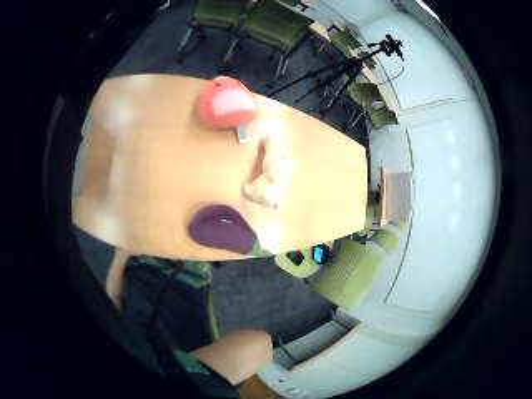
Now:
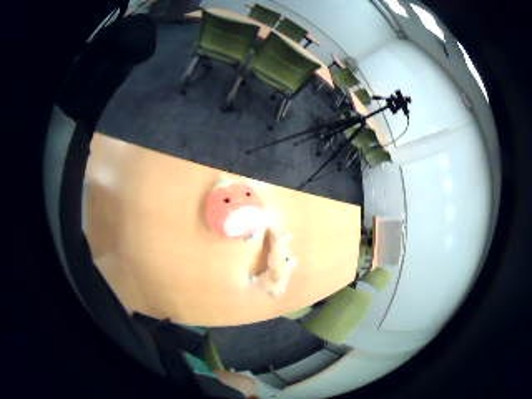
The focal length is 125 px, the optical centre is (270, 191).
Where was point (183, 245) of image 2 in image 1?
[175, 144]
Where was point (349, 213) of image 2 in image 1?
[352, 148]
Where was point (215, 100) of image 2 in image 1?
[211, 64]
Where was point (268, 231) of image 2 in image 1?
[263, 142]
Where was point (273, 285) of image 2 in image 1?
[268, 186]
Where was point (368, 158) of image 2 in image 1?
[373, 118]
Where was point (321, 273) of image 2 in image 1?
[327, 203]
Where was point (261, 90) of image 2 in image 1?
[259, 51]
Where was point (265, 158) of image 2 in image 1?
hidden
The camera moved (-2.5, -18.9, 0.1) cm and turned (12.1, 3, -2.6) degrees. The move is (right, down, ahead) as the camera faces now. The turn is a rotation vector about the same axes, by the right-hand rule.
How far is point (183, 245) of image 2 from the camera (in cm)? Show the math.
Match in image 1: (175, 144)
Lens distortion: too large to triangulate
Depth ≈ 23.7 cm
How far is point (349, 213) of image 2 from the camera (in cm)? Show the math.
Match in image 1: (352, 148)
Lens distortion: too large to triangulate
Depth ≈ 58.7 cm
